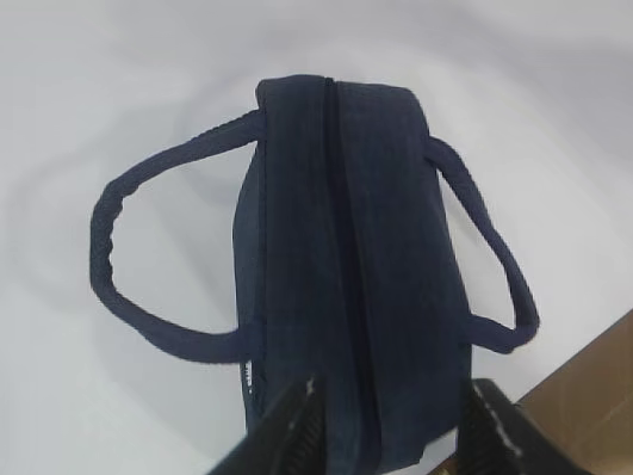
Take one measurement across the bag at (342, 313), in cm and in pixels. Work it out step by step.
True size: about 20.2 cm
Endpoints: (208, 131), (434, 438)
Apparent size = sqrt((434 - 208)^2 + (438 - 131)^2) = 381 px
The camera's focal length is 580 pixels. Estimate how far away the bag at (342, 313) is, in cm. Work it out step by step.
Depth = focal length * true size / apparent size = 580 * 20.2 / 381 = 30.8 cm
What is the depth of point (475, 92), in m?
0.57
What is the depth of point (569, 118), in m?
0.57
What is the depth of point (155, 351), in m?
0.45
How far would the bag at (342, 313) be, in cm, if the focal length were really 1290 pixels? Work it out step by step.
Depth = focal length * true size / apparent size = 1290 * 20.2 / 381 = 68.4 cm
